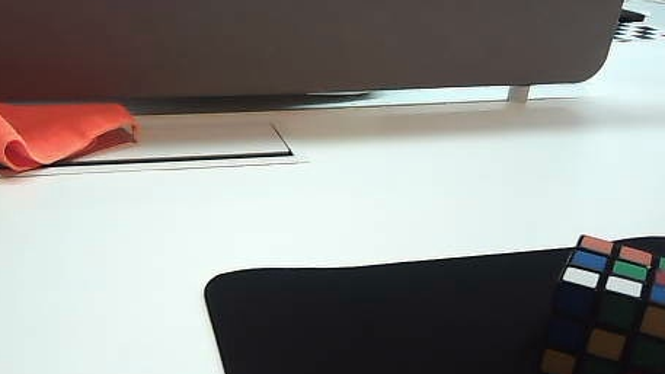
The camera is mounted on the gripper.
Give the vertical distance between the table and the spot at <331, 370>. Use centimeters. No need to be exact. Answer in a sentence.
Its height is 0 cm.
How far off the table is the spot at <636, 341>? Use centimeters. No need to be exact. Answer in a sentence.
Its height is 4 cm.
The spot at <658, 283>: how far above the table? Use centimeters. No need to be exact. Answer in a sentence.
Its height is 6 cm.
